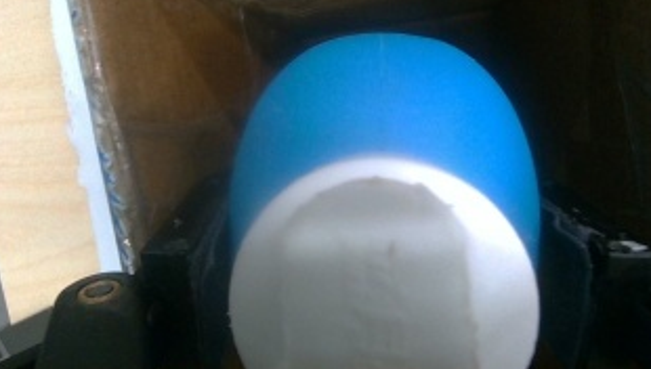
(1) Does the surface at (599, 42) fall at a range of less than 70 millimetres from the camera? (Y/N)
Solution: N
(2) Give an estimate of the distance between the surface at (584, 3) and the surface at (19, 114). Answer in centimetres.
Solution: 30.2 centimetres
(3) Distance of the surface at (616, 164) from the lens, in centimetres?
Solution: 8.6 centimetres
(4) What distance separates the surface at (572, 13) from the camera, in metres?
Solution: 0.119 metres
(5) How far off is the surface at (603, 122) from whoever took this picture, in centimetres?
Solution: 9.9 centimetres
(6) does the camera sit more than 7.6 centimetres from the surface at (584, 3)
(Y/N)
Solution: Y
